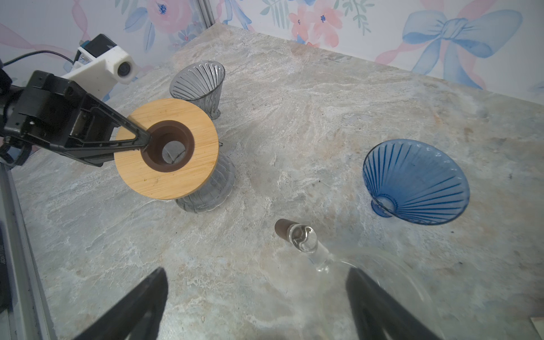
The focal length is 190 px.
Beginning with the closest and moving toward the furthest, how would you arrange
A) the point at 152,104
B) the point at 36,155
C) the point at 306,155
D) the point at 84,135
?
the point at 84,135
the point at 152,104
the point at 306,155
the point at 36,155

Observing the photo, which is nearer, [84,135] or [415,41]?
[84,135]

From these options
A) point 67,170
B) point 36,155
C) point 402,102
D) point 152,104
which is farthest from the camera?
point 36,155

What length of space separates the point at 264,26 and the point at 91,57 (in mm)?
487

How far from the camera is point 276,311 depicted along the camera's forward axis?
22.9 cm

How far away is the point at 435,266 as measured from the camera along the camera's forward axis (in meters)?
0.224

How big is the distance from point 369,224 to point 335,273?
7.9 centimetres

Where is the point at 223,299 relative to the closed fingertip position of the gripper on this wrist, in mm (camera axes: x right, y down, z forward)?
(-41, 106, 150)

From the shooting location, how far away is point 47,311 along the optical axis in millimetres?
274

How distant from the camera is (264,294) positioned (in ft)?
0.787

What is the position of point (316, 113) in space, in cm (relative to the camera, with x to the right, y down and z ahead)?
(11.6, -10.3, 37.7)

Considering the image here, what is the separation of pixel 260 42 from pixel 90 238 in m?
0.586

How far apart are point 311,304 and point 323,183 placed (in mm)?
154

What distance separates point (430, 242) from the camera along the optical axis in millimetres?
237

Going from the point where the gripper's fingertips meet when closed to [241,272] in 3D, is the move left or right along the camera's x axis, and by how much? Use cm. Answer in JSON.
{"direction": "left", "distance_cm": 2.1}

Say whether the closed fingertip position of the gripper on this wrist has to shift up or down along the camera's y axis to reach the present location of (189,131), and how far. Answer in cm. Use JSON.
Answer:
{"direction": "up", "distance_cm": 9.5}

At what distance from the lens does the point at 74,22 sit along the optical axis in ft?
1.563

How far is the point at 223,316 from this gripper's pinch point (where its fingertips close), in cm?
18.9

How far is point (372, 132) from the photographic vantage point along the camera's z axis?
13.09 inches

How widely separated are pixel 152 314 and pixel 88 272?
31.6cm

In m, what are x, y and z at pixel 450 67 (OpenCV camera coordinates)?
(0.356, -0.176, 0.351)

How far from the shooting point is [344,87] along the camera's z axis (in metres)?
0.400

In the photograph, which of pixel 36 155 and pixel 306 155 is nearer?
pixel 306 155

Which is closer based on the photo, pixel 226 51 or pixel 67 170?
pixel 67 170

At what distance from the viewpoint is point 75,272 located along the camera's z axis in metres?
0.297

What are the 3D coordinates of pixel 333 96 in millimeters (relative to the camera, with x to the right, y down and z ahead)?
(157, -141, 393)

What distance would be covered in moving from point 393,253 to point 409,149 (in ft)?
0.398
